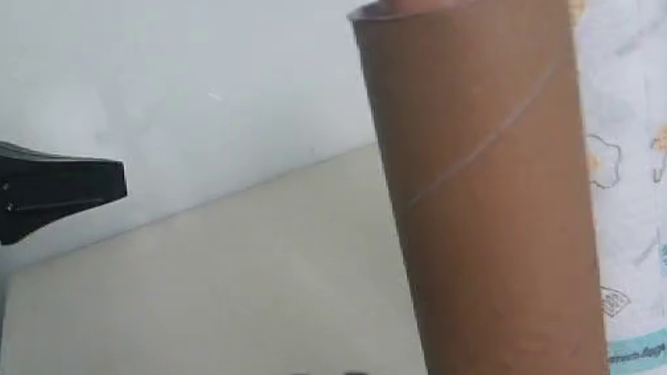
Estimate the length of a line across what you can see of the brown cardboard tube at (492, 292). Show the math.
True size ≈ 4.6 cm
Endpoints: (414, 303), (597, 279)
Apparent size = √((597 − 414)² + (303 − 279)²) = 185 px
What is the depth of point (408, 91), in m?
0.143
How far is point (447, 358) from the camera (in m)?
0.172
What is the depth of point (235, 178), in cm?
94.7
